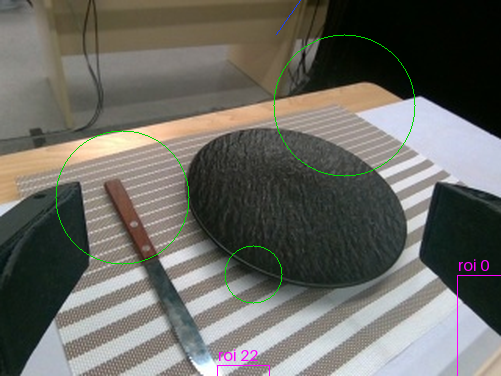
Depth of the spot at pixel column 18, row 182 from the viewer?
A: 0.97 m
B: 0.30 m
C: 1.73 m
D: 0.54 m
B
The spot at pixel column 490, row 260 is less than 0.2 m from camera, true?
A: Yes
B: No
A
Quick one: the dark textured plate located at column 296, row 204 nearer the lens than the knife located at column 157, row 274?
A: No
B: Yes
A
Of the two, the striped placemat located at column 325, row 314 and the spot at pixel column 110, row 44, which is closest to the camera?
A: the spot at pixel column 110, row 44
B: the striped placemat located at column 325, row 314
B
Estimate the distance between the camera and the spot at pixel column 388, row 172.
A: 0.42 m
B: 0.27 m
A
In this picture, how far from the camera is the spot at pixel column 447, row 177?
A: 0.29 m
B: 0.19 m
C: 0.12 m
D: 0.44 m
D
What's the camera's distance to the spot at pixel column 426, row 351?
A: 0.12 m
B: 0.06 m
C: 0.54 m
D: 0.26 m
D
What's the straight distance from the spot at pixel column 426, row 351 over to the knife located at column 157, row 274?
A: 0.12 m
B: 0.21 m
B
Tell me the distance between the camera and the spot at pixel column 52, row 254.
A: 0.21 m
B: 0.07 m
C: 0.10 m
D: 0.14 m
B
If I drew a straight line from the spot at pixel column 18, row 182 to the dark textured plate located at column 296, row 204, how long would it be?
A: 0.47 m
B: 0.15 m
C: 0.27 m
C
